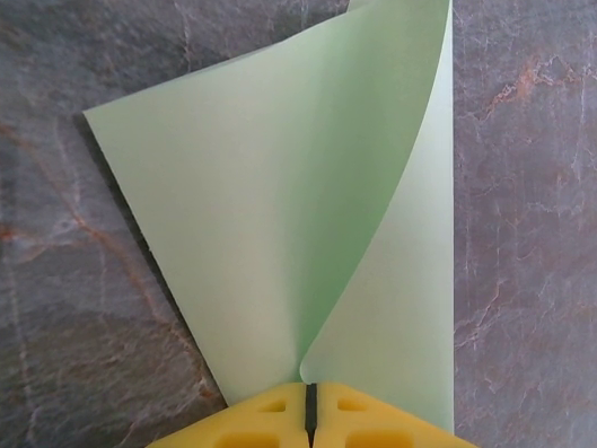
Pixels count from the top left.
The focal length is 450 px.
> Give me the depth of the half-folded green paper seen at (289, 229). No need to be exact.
3 inches
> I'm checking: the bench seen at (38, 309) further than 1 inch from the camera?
yep
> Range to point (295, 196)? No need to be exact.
3 inches
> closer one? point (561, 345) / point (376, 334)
point (376, 334)
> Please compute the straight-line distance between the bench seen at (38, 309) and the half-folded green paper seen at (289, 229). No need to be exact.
2 inches
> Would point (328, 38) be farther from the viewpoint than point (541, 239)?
nope
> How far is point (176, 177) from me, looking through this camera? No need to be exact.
3 inches
